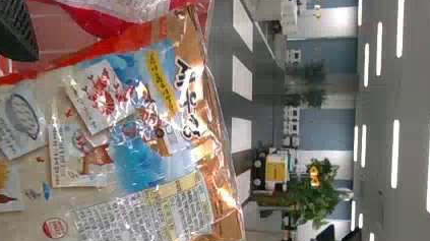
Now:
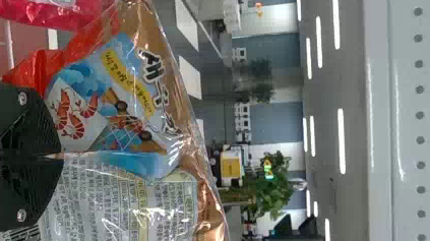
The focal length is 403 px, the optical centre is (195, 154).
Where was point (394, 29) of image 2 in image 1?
out of view
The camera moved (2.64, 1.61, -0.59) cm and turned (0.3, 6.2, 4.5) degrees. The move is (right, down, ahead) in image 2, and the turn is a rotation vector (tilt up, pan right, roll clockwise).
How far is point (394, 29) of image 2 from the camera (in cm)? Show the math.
Match in image 1: out of view, so can't triangulate
Depth by eye ≈ 24.7 cm
